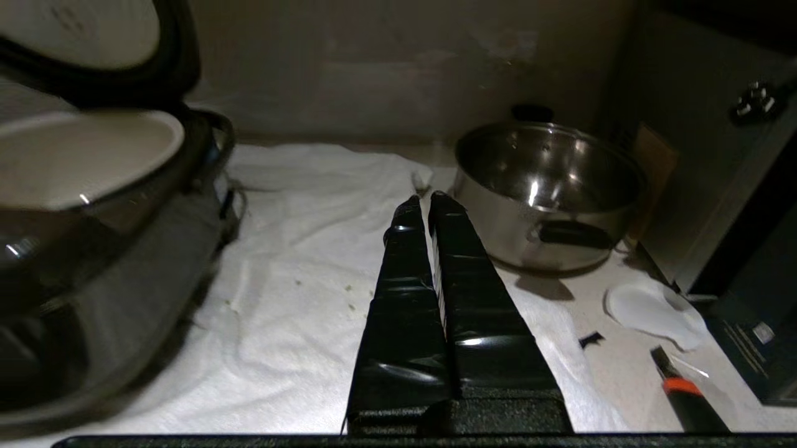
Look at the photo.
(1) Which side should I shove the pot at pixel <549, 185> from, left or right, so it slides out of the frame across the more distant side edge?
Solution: Right
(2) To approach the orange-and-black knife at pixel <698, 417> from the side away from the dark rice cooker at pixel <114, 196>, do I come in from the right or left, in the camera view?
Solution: Right
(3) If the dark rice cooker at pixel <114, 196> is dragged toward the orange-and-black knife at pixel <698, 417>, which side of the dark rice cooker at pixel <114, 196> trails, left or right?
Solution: Left
